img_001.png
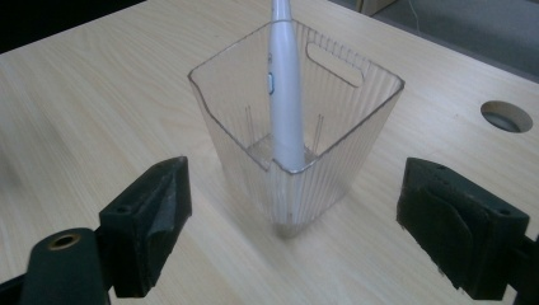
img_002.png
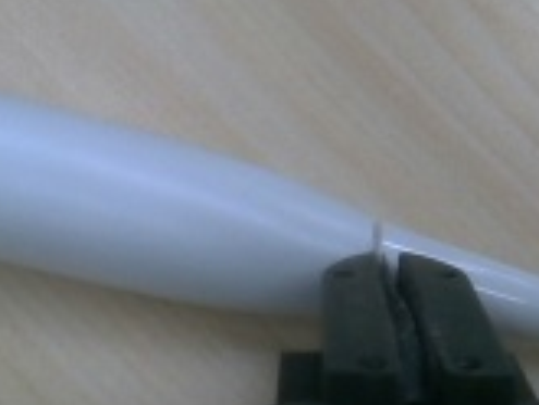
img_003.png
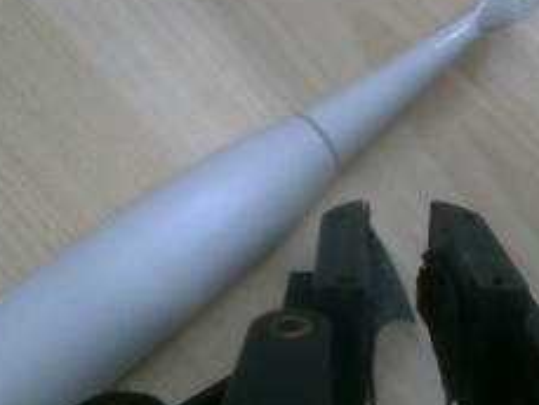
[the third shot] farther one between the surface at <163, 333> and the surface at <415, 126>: the surface at <415, 126>
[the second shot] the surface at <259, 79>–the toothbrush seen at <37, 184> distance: 2 inches
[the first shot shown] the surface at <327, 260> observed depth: 8 inches
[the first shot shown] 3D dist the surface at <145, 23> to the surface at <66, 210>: 13 inches
